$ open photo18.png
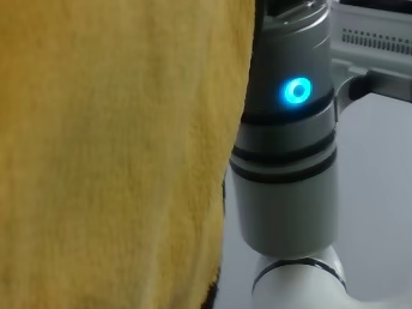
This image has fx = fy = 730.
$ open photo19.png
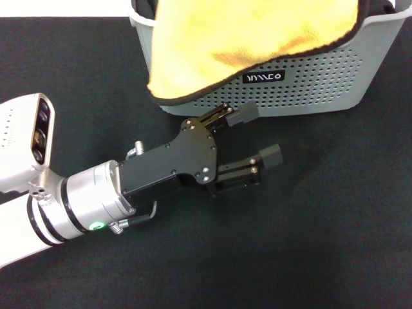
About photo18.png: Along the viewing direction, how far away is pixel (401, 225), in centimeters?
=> 111.9 cm
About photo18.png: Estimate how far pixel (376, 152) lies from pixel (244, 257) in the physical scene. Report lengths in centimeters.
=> 37.1 cm
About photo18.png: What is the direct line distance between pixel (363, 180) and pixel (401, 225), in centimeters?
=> 8.7 cm
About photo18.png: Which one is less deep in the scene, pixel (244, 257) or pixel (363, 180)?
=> Pixel (244, 257)
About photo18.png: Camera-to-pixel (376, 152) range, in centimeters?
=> 114.2 cm
